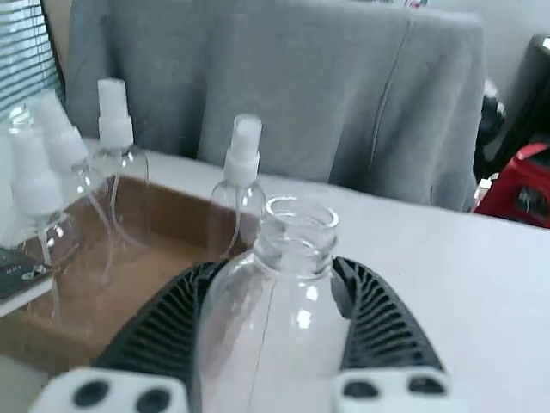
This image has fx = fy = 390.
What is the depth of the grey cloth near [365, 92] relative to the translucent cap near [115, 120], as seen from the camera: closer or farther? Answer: farther
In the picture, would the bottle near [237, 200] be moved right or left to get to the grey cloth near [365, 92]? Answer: right
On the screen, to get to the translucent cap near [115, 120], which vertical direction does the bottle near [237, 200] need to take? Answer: up
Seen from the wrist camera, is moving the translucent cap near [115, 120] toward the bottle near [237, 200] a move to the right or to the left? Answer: right
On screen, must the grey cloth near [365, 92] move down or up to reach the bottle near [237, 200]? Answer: down
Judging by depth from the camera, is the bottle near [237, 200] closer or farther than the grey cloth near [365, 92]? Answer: closer
